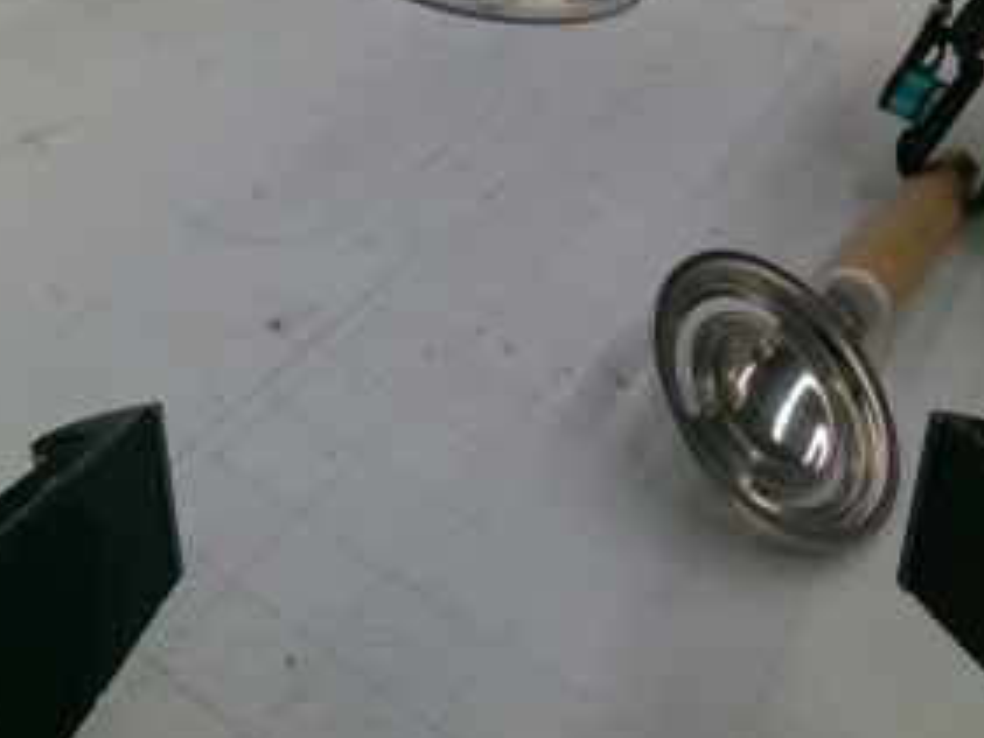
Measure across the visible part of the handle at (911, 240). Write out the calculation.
Real size ≈ 2.2 cm
Opposite edges: (876, 213), (934, 258)
Size in the image = √((934 - 876)² + (258 - 213)²) = 73 px
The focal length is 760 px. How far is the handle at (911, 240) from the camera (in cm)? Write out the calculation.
Depth = focal length × real size / size in the image = 760 × 2.2 / 73 = 22.9 cm
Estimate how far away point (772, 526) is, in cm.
16.6
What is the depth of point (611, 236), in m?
0.234
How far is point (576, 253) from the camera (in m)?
0.227
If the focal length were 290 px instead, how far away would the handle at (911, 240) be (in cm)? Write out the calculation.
Depth = focal length × real size / size in the image = 290 × 2.2 / 73 = 8.7 cm
